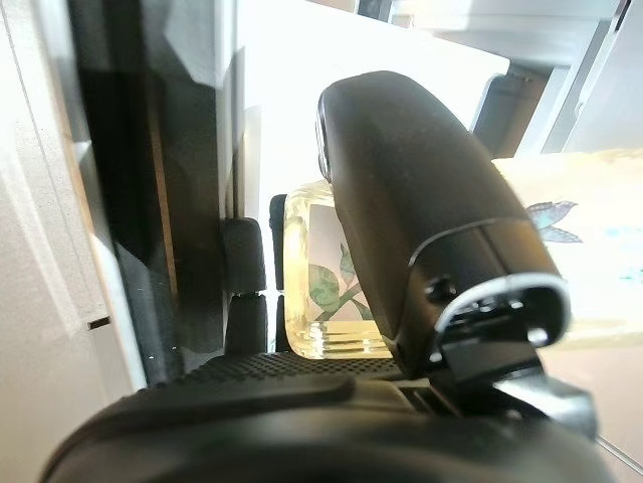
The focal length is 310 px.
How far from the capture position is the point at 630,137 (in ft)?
0.838

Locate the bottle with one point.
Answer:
(311,293)
